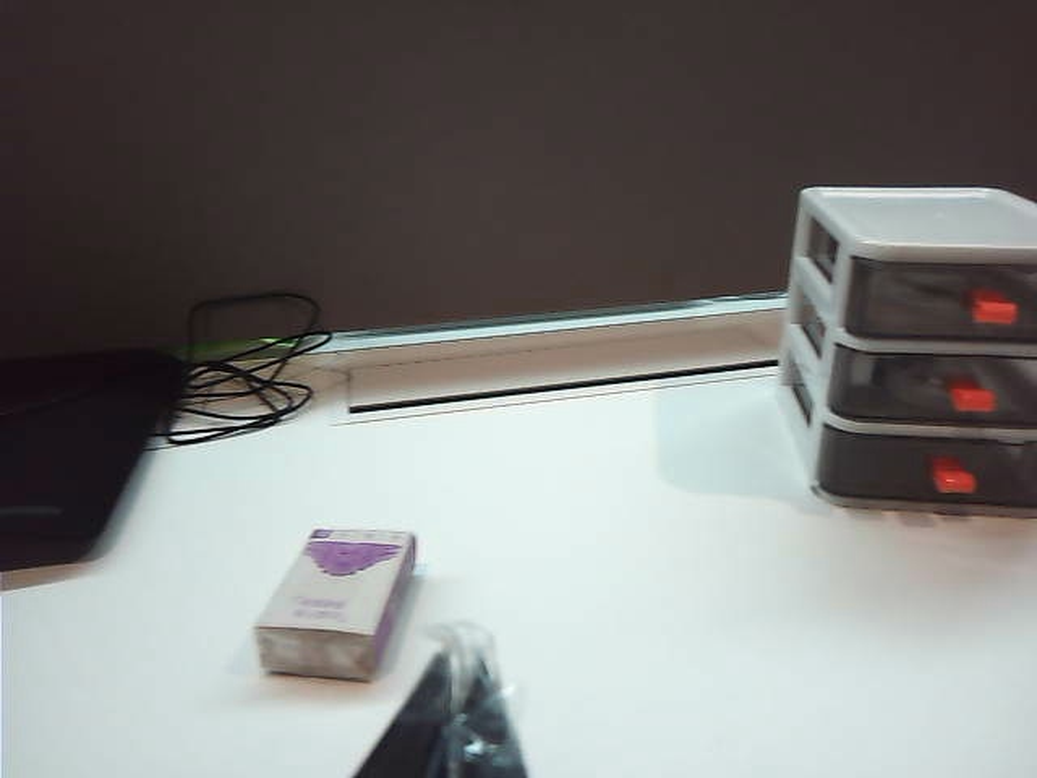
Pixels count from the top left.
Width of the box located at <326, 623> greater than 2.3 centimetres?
Yes
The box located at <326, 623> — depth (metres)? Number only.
0.323
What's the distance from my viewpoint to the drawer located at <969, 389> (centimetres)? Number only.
39.9
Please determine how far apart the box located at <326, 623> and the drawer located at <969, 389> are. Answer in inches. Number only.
13.8
